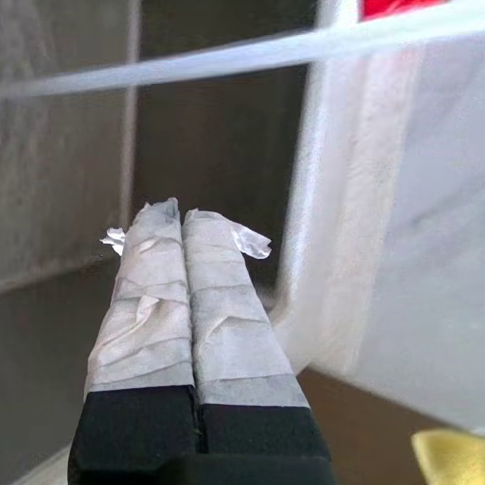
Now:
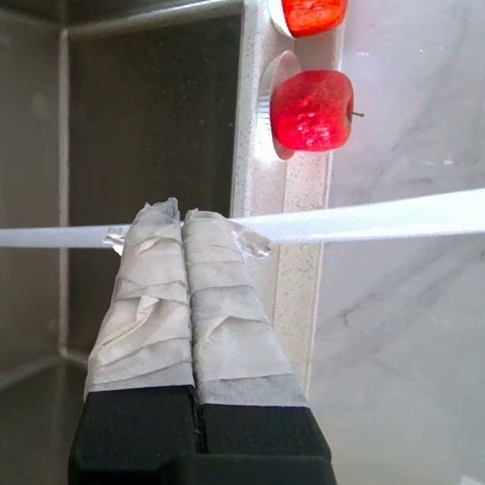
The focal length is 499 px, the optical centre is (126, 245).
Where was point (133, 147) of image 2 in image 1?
[205, 32]
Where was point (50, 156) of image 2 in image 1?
[119, 43]
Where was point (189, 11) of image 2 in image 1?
out of view
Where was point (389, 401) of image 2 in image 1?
[456, 312]
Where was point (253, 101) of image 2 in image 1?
out of view
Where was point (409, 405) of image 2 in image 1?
[477, 317]
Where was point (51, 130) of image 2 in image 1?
[120, 14]
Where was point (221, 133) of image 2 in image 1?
[303, 13]
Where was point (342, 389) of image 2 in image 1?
[405, 299]
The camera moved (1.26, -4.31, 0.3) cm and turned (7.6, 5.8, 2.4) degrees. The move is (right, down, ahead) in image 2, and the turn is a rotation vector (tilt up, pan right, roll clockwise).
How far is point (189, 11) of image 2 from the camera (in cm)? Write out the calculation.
Match in image 1: out of view, so can't triangulate
Depth ≈ 46.0 cm
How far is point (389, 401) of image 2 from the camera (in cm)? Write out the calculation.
Match in image 1: (456, 312)
Lens distortion: small
Without the rotation = (456, 312) rotated by (-7.6, -5.8, -2.4) degrees = (398, 362)
Parallax in y = 362 - 401 = -39 px
Pixels from centre = 362 - 245 = 117 px
Depth = (focal length * move down - pixels from centre * move ahead) / parallax = (499 * (-4.31) - 117 * 0.3) / (-39) = (-2150.69 - 35.1) / (-39) = -2185.79 / (-39) = 56.0 cm
